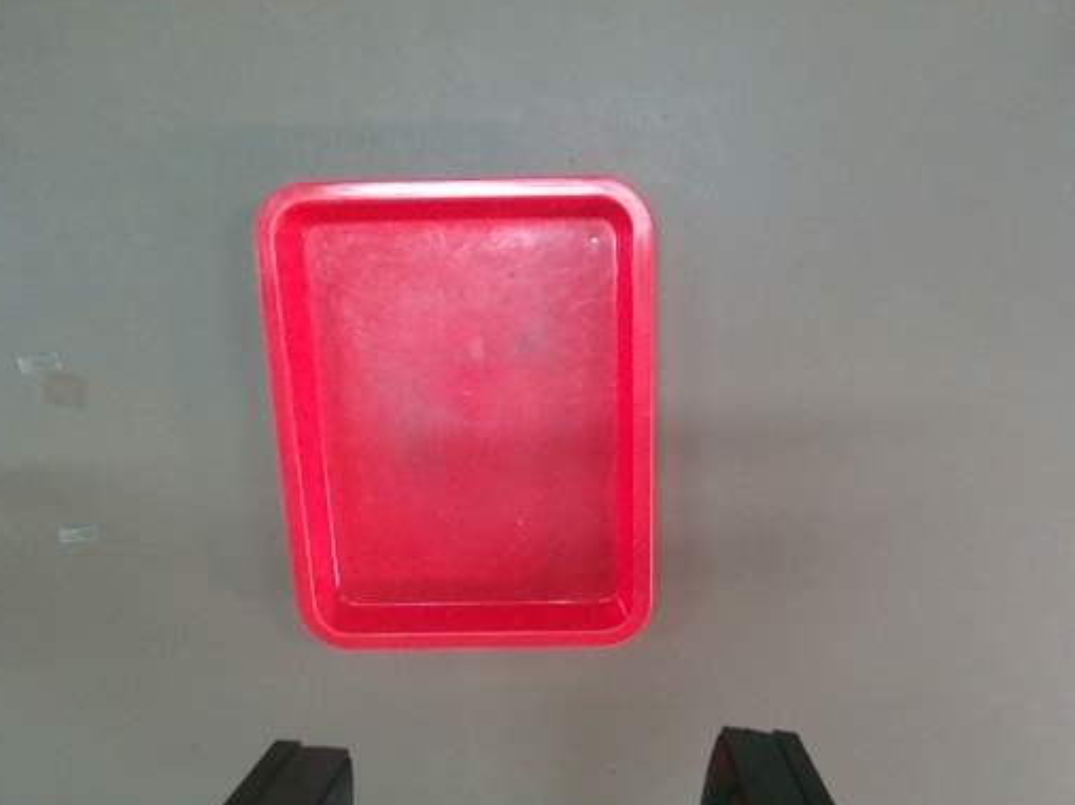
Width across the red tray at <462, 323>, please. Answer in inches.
10.3in

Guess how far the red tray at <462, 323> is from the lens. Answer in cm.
Somewhere near 58.3cm.

